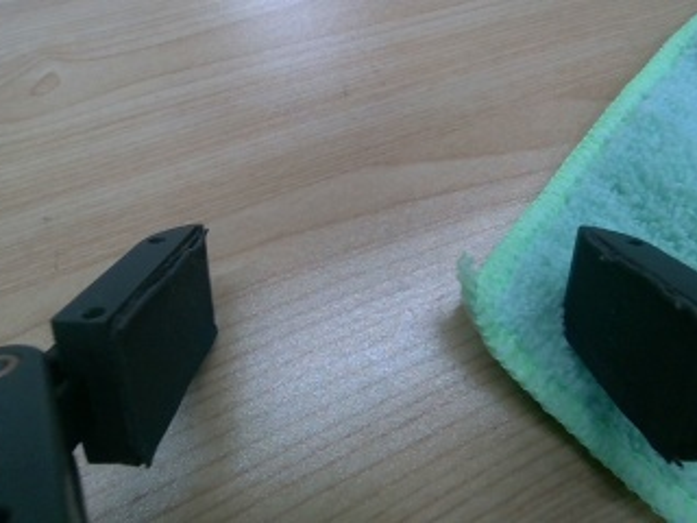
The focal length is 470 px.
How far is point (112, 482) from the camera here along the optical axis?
90 mm

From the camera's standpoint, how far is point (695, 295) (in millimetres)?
63

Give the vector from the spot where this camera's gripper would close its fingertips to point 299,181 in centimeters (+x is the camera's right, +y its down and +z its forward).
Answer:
(-2.5, -2.2, 0.8)

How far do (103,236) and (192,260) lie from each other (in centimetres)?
4.4

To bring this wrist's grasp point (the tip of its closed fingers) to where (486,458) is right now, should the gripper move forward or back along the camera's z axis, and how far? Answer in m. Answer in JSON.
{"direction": "back", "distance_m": 0.020}

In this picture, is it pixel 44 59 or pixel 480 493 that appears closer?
pixel 480 493

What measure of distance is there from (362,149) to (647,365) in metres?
0.082

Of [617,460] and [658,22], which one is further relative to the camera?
[658,22]

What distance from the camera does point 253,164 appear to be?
122 millimetres

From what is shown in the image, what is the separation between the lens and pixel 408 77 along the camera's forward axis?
0.135m

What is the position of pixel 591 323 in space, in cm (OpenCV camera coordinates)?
(4.2, 1.1, 8.1)

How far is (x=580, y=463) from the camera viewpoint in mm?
90

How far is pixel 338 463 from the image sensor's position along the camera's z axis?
0.091 meters

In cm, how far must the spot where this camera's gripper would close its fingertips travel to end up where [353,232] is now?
1.4

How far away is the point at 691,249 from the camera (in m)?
0.094

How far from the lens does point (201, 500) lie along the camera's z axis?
0.089m

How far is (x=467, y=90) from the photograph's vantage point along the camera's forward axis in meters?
0.132

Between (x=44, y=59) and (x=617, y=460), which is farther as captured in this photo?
(x=44, y=59)

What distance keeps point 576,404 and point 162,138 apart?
115 millimetres

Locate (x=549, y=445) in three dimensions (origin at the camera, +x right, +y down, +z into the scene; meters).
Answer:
(0.040, 0.037, 0.092)

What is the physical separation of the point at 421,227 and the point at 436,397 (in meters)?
0.040

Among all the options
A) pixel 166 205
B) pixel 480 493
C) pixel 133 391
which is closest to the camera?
pixel 133 391

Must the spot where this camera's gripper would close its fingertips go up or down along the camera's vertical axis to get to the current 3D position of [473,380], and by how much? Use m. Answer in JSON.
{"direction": "down", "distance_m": 0.023}

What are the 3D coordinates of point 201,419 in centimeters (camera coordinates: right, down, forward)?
(-2.9, 3.2, 9.5)

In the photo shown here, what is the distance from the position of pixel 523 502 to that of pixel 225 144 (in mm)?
107

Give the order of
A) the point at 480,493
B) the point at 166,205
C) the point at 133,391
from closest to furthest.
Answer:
the point at 133,391 < the point at 480,493 < the point at 166,205
